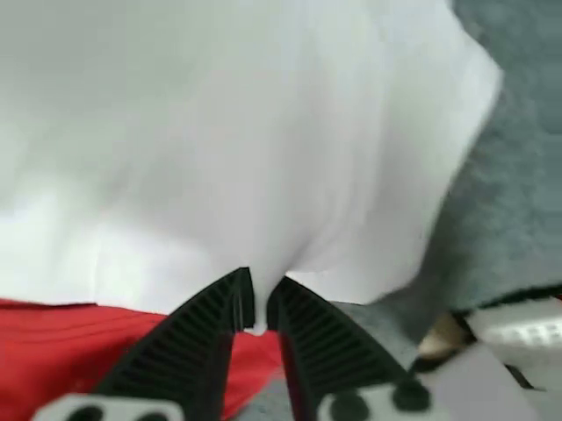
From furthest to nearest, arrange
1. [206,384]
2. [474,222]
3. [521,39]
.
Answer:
[474,222], [521,39], [206,384]

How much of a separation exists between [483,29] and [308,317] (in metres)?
0.112

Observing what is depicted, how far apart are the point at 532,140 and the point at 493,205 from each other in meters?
0.036

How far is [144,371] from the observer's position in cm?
9.5

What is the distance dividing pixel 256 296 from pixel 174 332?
0.125 feet

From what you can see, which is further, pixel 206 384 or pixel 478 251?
pixel 478 251

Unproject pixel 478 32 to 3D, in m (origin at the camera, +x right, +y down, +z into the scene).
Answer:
(0.069, -0.060, 0.136)

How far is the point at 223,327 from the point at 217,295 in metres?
0.015

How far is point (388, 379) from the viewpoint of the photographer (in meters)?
0.092

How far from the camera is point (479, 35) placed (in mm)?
136

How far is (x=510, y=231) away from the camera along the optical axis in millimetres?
208

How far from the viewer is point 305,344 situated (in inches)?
4.19

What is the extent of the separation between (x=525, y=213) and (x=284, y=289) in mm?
145

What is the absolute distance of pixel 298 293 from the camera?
5.04 inches

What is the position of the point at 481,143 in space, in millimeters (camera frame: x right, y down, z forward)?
(87, -27, 168)

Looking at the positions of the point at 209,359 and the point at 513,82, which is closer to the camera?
the point at 209,359

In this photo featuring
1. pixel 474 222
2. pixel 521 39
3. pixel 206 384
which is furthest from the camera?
pixel 474 222

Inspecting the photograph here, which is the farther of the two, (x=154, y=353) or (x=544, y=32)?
(x=544, y=32)

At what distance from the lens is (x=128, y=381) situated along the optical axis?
92 mm

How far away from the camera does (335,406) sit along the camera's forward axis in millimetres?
81

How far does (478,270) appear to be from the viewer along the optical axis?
22.3 cm

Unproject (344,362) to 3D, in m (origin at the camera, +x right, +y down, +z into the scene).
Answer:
(0.018, 0.038, 0.099)
